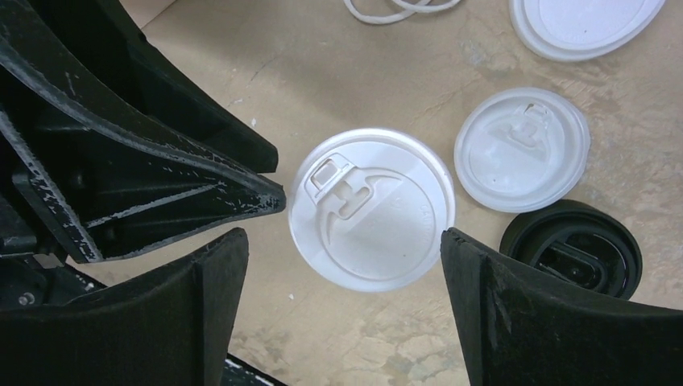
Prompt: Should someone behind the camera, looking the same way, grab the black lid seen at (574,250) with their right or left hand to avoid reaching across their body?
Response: right

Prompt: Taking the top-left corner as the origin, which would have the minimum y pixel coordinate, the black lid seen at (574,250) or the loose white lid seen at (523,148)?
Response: the loose white lid

